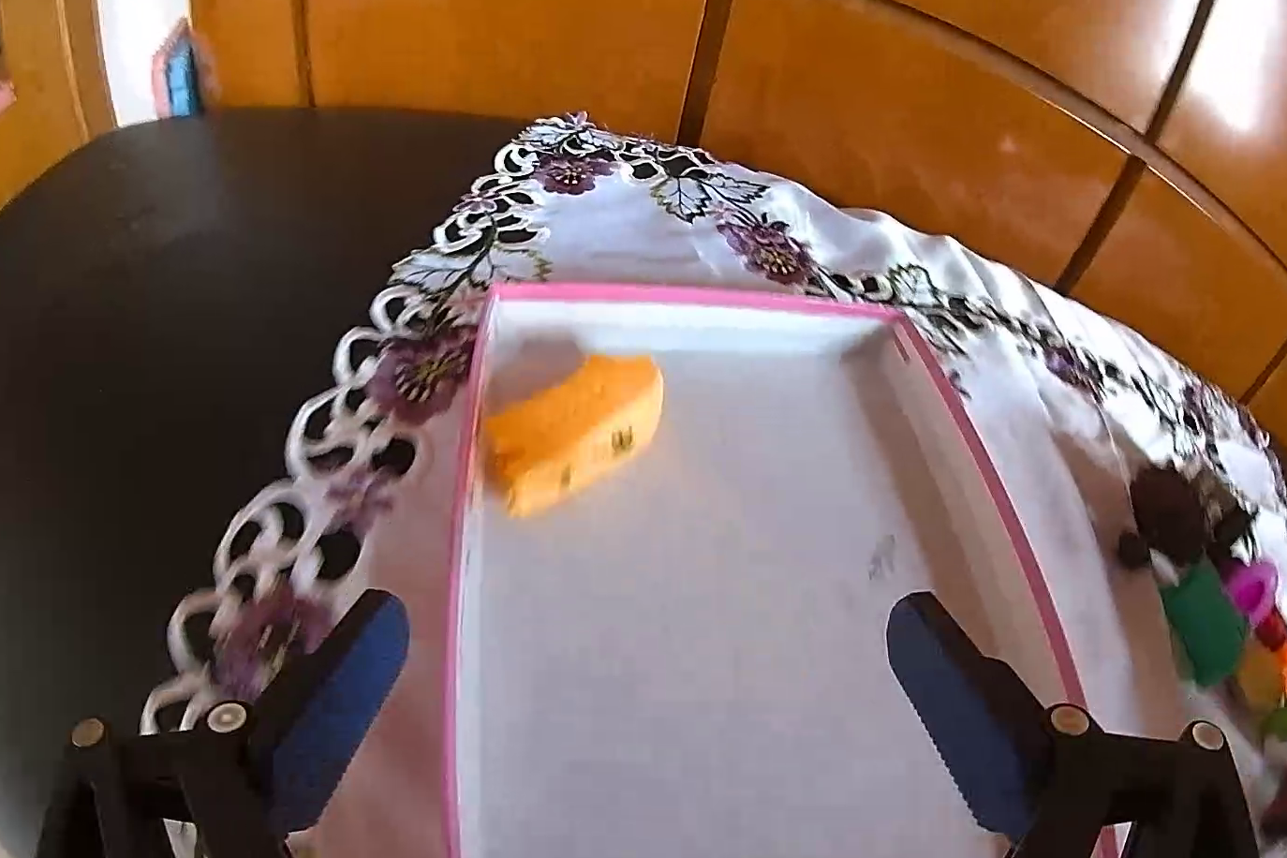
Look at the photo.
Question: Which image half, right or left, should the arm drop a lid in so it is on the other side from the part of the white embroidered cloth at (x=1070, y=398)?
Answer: Left

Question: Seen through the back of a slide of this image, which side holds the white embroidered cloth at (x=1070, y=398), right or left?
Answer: Left

